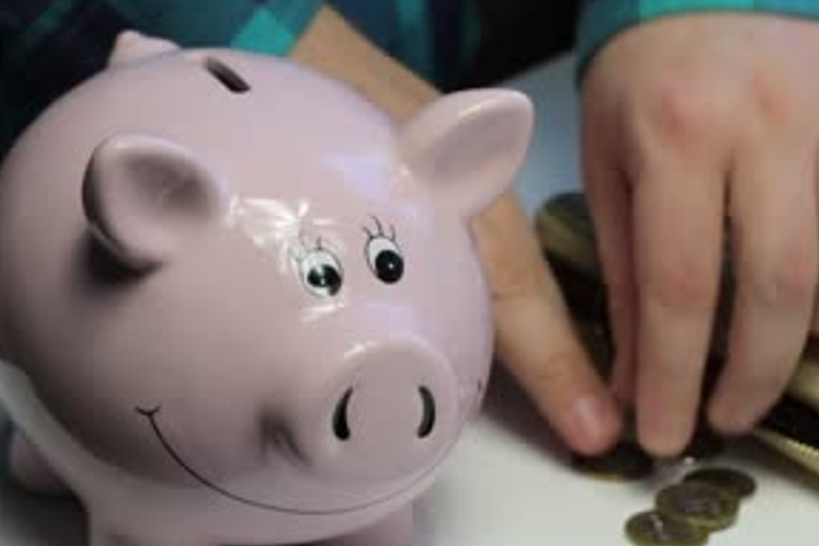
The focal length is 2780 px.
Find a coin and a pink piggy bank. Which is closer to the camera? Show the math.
Coin: at (698, 504), depth ≈ 75.2 cm
Pink piggy bank: at (240, 308), depth ≈ 64.7 cm
Compare the depths: 64.7 < 75.2
Closer: pink piggy bank
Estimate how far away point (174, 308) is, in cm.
65.0
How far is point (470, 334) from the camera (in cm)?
67.5
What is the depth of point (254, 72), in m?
0.690
